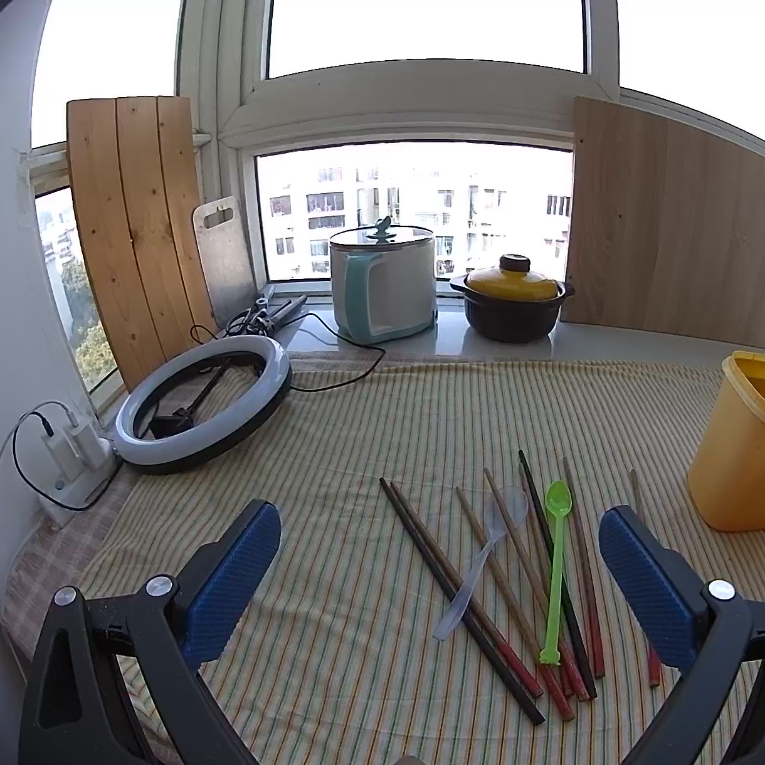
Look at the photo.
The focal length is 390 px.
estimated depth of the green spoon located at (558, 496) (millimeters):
323
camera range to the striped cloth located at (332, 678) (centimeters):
19.4
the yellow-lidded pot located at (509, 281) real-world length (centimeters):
13.3
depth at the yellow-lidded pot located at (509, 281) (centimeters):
55.2
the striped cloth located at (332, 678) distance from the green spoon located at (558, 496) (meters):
0.237
